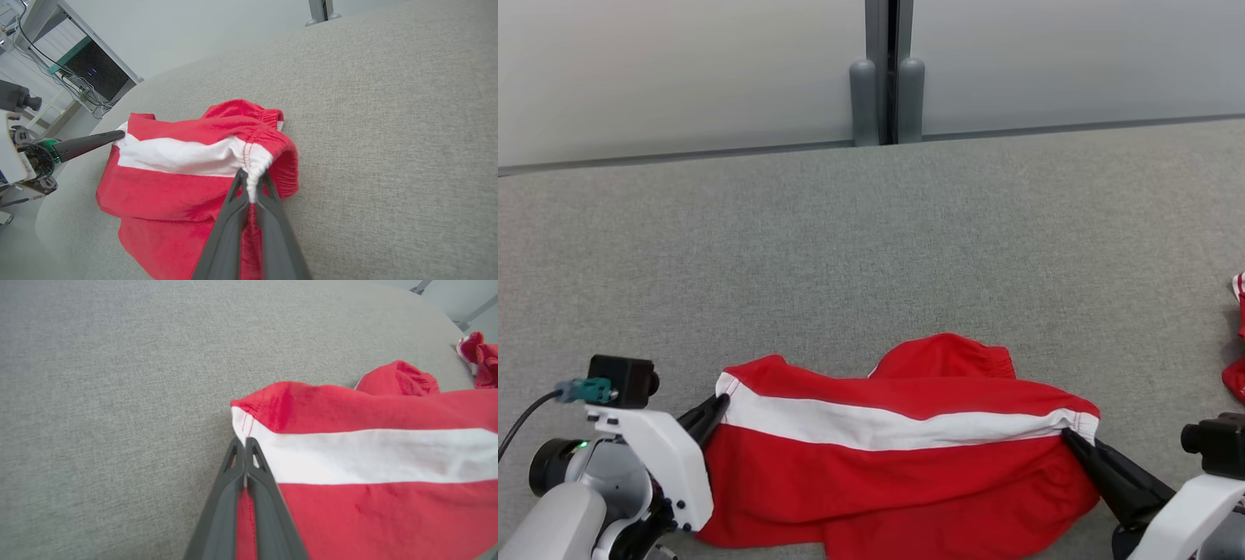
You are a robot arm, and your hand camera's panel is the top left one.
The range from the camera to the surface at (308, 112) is 20 centimetres.
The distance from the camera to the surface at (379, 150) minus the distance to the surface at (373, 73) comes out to -4 centimetres.
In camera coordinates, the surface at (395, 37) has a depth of 21 centimetres.
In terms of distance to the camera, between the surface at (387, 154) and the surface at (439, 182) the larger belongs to the surface at (387, 154).
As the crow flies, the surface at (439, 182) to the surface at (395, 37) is 18 centimetres.
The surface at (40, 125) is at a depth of 205 centimetres.
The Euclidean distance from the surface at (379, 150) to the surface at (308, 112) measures 8 centimetres.
